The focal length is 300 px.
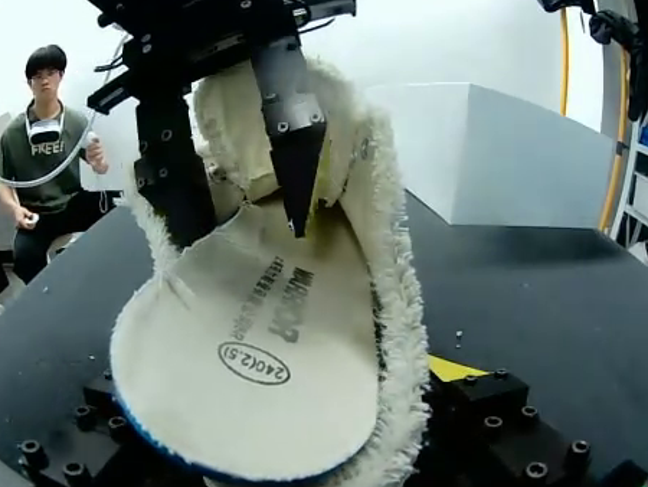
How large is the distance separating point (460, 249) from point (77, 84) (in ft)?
6.43

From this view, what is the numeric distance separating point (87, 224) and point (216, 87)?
54.16 inches

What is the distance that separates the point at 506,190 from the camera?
0.28 meters

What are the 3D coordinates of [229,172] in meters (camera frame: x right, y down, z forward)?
(-0.043, -0.033, 0.131)

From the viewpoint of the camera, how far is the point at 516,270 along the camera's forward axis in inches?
8.27

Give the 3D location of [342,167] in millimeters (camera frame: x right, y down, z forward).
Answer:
(8, -32, 126)

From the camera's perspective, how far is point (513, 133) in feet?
0.81

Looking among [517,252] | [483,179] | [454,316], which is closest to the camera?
[454,316]

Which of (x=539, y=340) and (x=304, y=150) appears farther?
(x=539, y=340)

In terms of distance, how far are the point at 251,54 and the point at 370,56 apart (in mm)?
1429

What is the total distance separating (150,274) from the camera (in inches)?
7.32

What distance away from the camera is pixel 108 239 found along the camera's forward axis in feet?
0.77

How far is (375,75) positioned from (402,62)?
0.16 metres

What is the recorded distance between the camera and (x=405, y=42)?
1208 millimetres

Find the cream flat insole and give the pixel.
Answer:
(257, 371)

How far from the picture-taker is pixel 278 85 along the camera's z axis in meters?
0.10

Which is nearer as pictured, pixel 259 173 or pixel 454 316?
pixel 259 173

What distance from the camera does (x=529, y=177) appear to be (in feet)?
0.90
